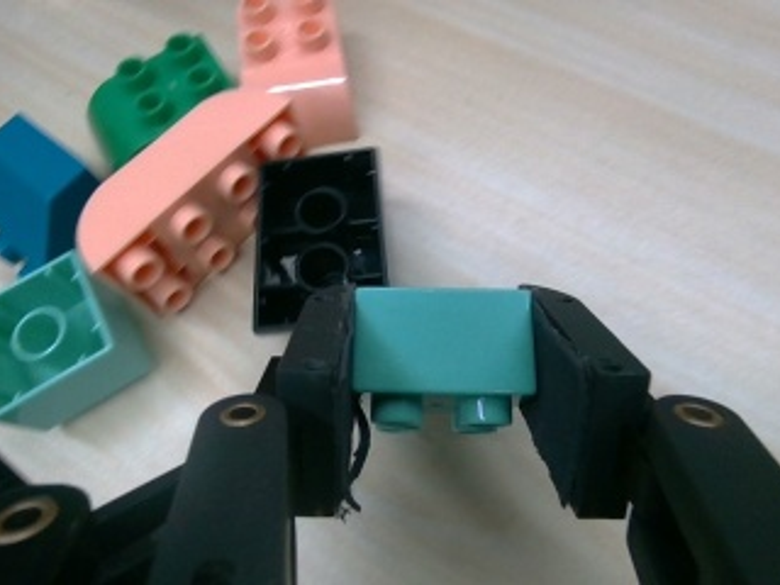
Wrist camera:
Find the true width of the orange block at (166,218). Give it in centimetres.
3.3 cm

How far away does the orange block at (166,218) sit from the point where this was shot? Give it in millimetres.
About 129 mm from the camera.

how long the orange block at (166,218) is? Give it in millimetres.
Roughly 63 mm.

